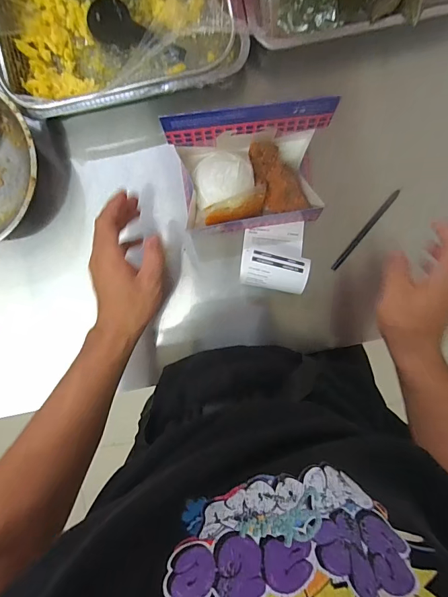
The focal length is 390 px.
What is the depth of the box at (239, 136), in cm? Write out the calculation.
Opposite edges: (159, 120), (331, 120)
True size ≈ 20.2 cm
Size in pixels = 331 − 159 = 172 px
Depth = focal length × true size ÷ size in pixels = 390 × 20.2 ÷ 172 = 45.8 cm
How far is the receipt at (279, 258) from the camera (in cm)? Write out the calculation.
Opposite edges: (298, 221), (298, 295)
True size ≈ 9.6 cm
Size in pixels = 295 − 221 = 74 px
Depth = focal length × true size ÷ size in pixels = 390 × 9.6 ÷ 74 = 50.6 cm
